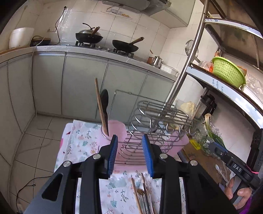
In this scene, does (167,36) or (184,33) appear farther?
(167,36)

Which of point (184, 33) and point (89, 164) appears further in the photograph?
point (184, 33)

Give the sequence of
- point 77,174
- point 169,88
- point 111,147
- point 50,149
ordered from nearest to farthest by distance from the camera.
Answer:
point 77,174 < point 111,147 < point 50,149 < point 169,88

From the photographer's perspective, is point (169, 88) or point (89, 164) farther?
point (169, 88)

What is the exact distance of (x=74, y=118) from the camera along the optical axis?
3.283 ft

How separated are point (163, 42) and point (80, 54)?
1.263 metres

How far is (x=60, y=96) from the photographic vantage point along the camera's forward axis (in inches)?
31.80

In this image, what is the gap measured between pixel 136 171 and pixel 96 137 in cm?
19.8

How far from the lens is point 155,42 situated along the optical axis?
1.233 metres

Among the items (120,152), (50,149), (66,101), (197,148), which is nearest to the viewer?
(120,152)

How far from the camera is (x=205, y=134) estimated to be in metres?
0.479

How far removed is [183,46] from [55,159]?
5.805 feet

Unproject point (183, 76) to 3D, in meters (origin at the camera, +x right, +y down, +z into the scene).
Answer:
(0.314, -0.212, 0.514)

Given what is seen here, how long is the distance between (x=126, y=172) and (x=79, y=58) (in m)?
0.860

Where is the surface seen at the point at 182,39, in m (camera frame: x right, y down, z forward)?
(0.663, -0.926, 0.919)

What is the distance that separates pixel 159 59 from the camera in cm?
110.8

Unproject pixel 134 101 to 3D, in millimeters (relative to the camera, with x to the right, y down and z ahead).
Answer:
(39, -118, 1087)

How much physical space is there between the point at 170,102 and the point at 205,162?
42.8 cm

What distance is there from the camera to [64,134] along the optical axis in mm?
330

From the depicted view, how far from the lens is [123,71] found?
2.844ft

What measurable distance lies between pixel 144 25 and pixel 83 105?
1359mm

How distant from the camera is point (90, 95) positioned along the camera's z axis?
2.980 ft

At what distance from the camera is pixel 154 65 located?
1149 millimetres
